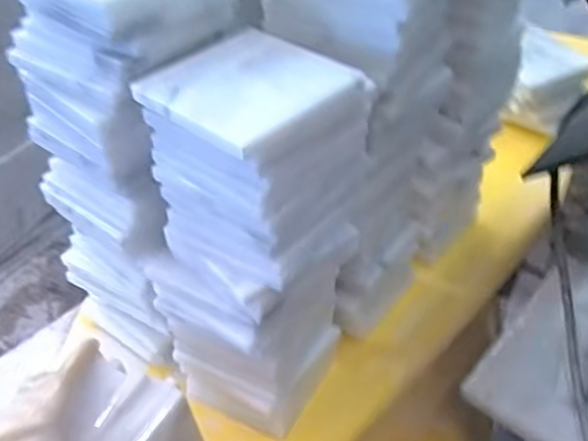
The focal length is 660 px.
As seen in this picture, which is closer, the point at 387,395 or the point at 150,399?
the point at 150,399

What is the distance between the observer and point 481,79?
0.566 metres

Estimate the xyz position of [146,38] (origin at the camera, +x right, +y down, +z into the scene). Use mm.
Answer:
(-91, -112, 408)

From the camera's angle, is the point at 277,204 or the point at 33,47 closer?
the point at 277,204

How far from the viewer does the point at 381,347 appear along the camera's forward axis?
63.9cm

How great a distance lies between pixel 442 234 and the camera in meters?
0.700

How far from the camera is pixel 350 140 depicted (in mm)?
425

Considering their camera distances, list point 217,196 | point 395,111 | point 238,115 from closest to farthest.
point 238,115, point 217,196, point 395,111

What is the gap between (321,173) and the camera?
1.371 feet

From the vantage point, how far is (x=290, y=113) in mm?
374

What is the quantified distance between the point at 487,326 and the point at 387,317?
10.18 inches

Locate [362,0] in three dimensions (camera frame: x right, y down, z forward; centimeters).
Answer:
(4.3, -13.8, 41.1)

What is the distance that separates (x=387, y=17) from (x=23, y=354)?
478mm

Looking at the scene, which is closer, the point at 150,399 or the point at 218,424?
the point at 150,399

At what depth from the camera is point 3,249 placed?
1486mm

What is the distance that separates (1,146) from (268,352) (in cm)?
121.4

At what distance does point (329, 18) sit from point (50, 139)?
0.227m

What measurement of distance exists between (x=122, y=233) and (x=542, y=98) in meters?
0.591

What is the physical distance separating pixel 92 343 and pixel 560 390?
461 millimetres

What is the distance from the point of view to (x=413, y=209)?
0.628m

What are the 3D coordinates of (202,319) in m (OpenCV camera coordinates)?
(-0.067, 0.073, 0.487)

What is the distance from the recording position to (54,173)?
52.8 cm

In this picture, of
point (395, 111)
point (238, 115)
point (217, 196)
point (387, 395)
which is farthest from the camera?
point (387, 395)
